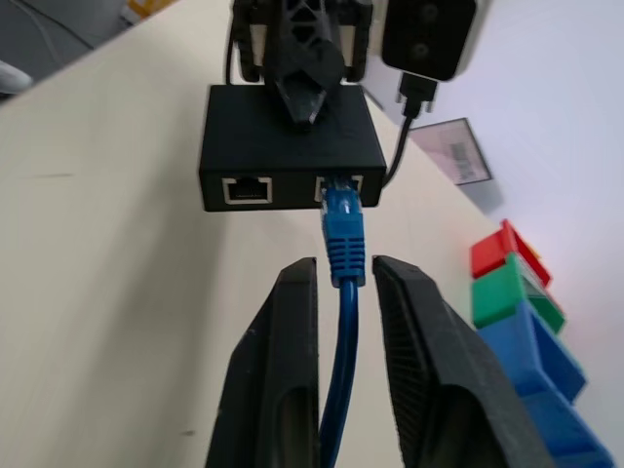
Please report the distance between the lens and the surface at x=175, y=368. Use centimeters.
Around 21.4 centimeters.
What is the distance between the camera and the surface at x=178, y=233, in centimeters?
Around 26.5 centimeters.
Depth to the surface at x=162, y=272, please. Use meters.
Around 0.241 meters.
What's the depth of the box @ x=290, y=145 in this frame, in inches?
Around 5.1 inches.
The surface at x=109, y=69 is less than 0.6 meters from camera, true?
Yes.
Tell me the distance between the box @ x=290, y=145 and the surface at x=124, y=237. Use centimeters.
Around 15.3 centimeters.
